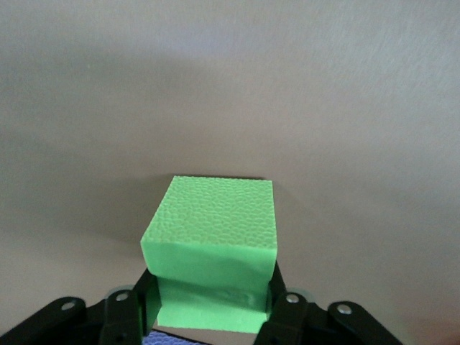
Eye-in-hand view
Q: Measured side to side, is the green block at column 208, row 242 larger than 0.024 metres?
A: yes
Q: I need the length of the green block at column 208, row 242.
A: My estimate is 7.9 centimetres.
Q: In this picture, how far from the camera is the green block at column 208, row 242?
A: I'd estimate 11.3 centimetres.
